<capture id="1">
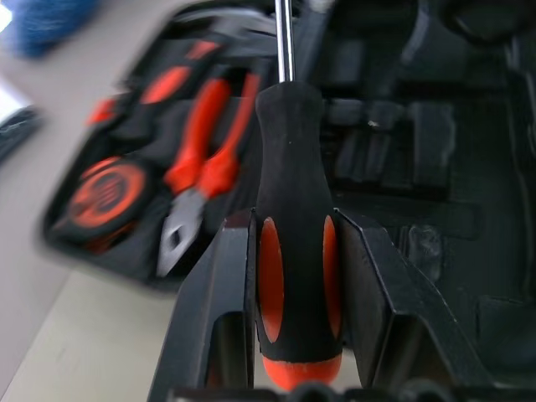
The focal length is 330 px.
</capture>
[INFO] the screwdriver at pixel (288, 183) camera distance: 4 inches
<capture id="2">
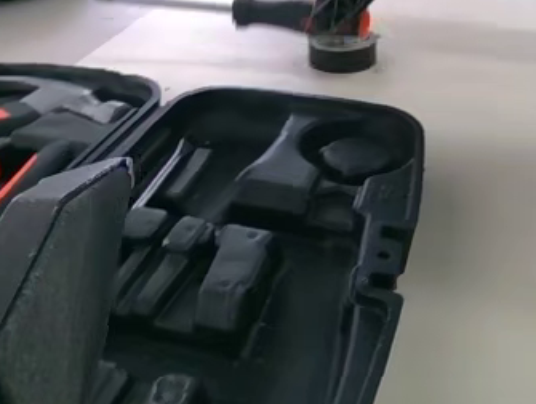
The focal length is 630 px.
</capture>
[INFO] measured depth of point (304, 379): 8 inches
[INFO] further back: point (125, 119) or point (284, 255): point (125, 119)
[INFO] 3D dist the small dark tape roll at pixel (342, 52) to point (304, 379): 11 inches
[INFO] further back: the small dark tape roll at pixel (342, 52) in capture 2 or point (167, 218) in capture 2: the small dark tape roll at pixel (342, 52) in capture 2
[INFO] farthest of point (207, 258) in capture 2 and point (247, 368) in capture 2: point (207, 258) in capture 2
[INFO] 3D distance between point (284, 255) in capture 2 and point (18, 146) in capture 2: 6 inches
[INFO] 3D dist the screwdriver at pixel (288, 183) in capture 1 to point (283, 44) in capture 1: 2 inches
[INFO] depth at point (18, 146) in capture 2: 13 inches
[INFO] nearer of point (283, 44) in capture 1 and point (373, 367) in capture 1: point (373, 367) in capture 1
